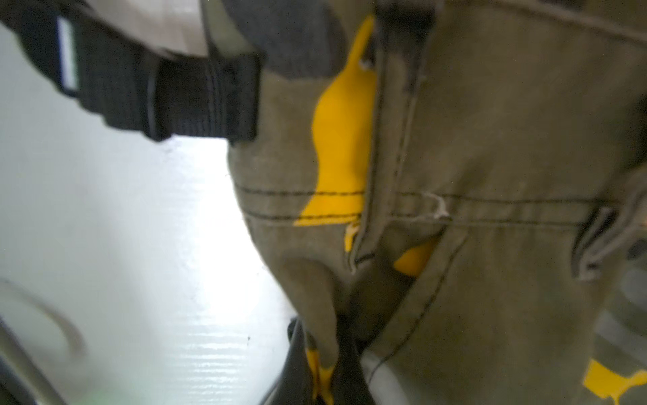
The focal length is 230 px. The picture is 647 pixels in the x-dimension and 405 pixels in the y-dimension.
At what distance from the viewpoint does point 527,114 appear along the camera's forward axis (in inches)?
2.32

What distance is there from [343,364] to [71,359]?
0.419 feet

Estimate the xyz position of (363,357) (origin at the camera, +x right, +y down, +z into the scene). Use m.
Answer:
(0.018, 0.063, 0.098)

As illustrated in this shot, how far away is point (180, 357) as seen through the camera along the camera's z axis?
107 mm

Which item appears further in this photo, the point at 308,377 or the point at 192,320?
the point at 192,320

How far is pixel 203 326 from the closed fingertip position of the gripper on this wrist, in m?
0.051

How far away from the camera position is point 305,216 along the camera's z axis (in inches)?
2.70

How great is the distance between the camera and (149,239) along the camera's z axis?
8.0 cm

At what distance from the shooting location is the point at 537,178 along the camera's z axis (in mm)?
65

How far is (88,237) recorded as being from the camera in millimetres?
78

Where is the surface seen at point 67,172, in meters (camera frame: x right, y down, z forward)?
(-0.077, -0.008, 0.068)

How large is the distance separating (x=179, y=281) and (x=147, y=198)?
0.034 meters

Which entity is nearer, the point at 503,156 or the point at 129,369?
the point at 503,156

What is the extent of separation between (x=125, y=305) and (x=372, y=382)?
0.352 ft

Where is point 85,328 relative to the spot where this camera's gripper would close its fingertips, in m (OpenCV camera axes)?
(-0.100, -0.001, 0.001)

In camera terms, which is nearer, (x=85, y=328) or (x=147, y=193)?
(x=147, y=193)

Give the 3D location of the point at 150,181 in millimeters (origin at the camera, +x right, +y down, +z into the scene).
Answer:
(-54, -6, 71)

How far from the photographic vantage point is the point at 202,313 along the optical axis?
0.095m

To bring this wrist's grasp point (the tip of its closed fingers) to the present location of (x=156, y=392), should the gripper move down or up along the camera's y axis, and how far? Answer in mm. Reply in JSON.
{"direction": "down", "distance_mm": 42}

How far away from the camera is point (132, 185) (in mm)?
71

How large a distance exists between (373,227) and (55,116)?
0.313 feet

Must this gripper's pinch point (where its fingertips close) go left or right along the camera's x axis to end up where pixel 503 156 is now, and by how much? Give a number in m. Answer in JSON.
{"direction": "right", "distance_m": 0.051}

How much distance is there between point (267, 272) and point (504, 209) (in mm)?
83

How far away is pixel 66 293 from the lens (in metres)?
0.087

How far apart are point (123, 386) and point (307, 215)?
0.442 ft
